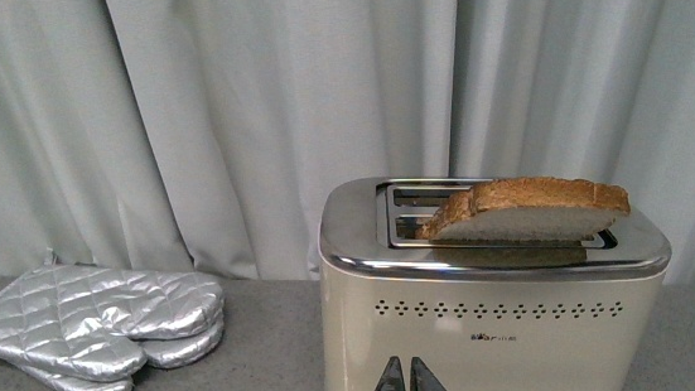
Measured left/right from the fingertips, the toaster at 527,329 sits 4.5 in right.
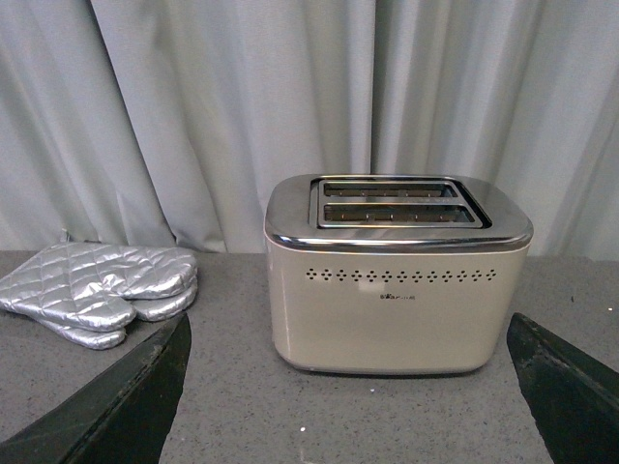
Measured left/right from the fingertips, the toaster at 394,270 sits 2.5 in right.
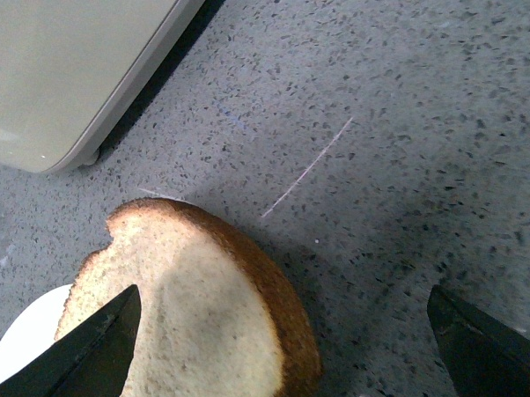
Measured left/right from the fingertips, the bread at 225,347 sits 0.6 in left.
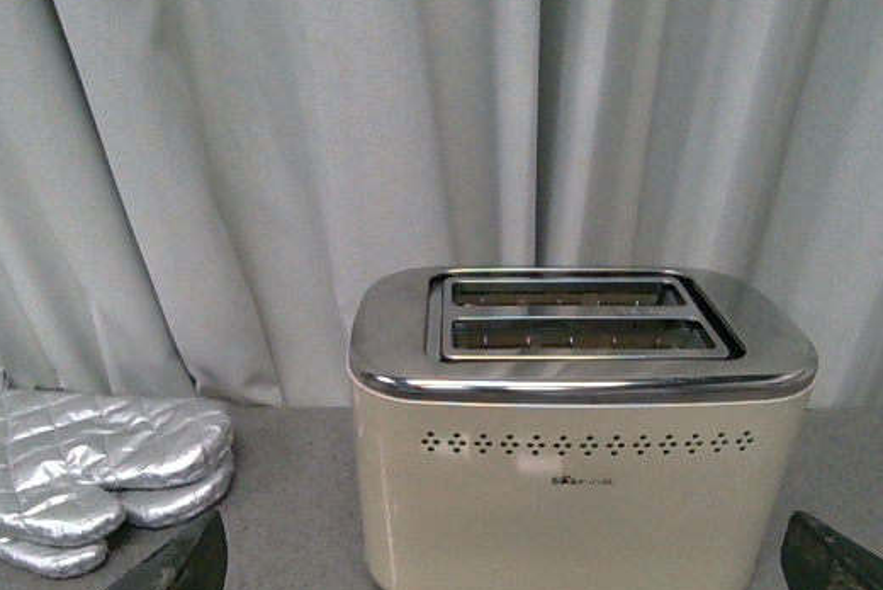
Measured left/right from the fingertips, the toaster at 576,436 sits 2.4 in right.
